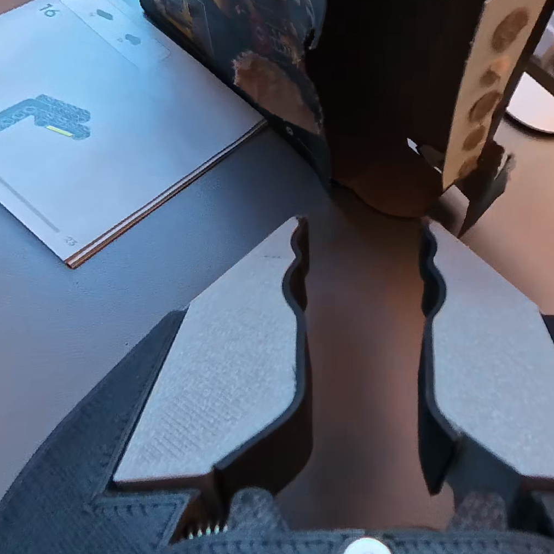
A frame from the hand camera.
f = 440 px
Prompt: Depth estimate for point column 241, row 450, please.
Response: 0.069m

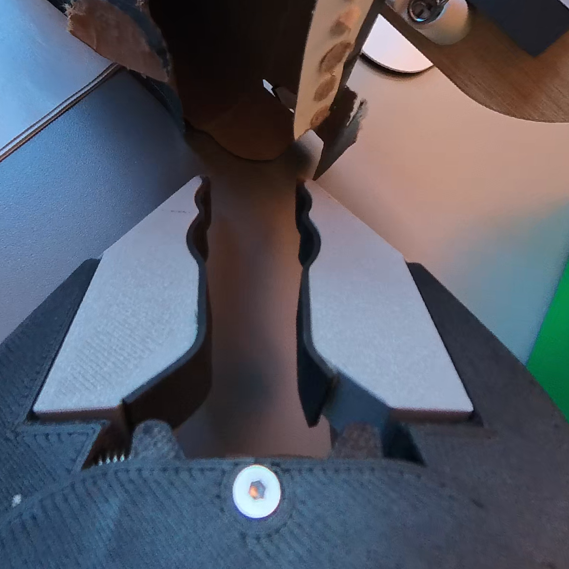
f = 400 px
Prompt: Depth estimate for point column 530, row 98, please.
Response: 0.141m

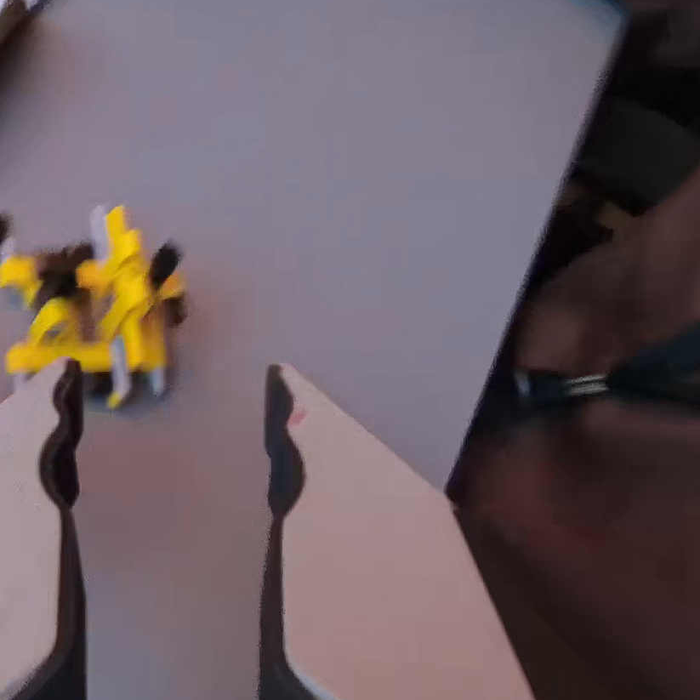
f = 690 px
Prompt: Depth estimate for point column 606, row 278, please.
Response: 0.391m

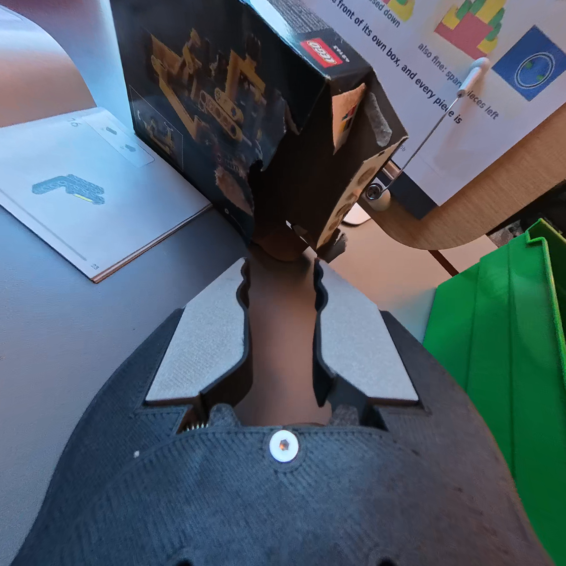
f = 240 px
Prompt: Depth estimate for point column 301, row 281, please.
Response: 0.201m

